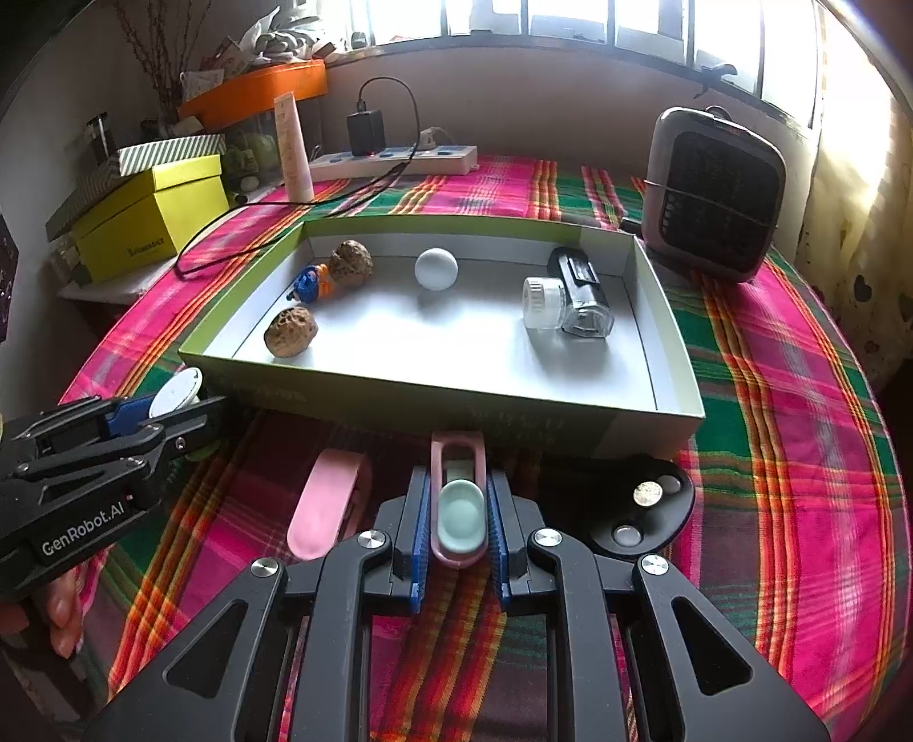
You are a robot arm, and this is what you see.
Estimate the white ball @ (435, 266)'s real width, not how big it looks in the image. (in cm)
2.6 centimeters
